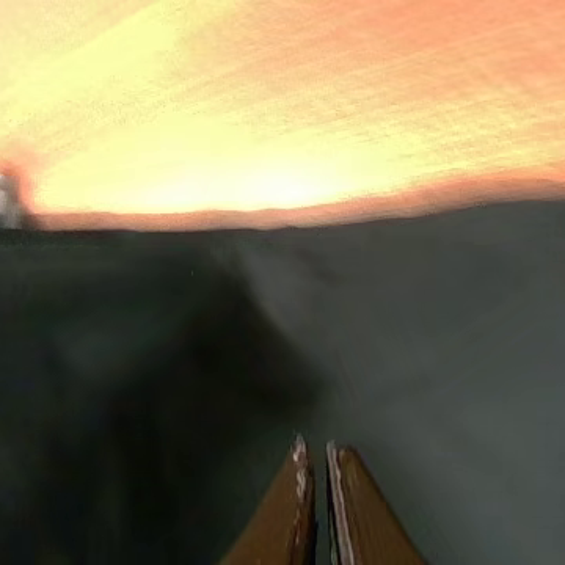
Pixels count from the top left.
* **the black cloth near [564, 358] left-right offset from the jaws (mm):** right by 80
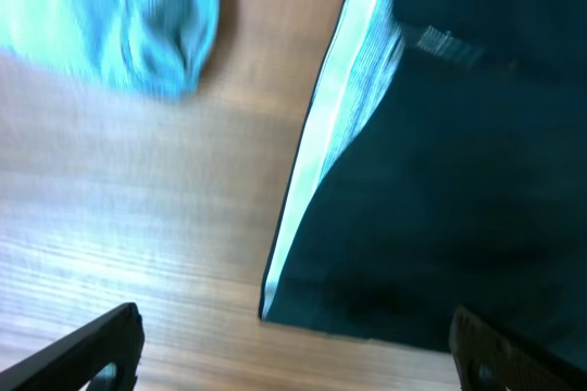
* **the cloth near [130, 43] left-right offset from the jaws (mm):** left by 89
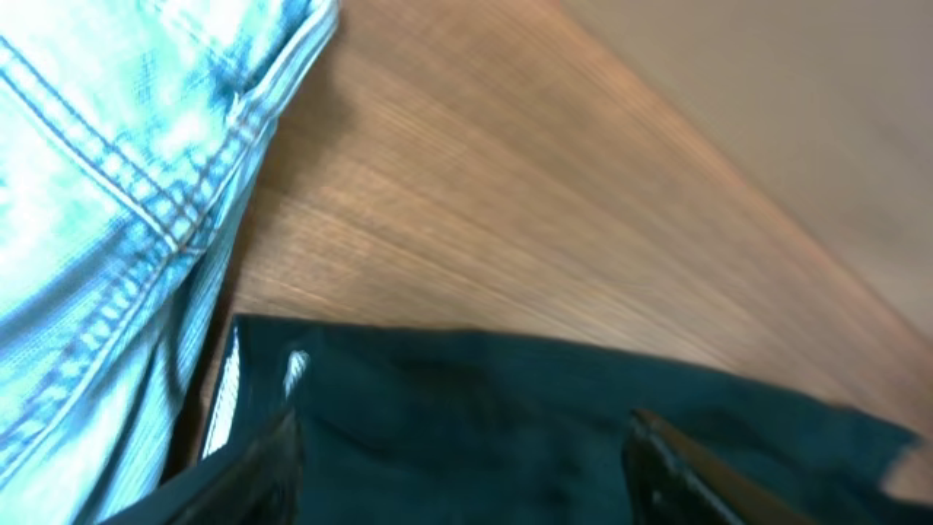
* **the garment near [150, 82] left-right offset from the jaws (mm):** left by 82
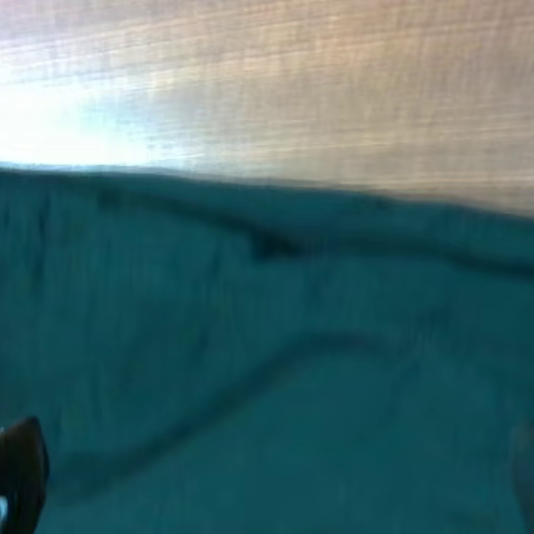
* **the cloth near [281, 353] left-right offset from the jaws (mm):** left by 4
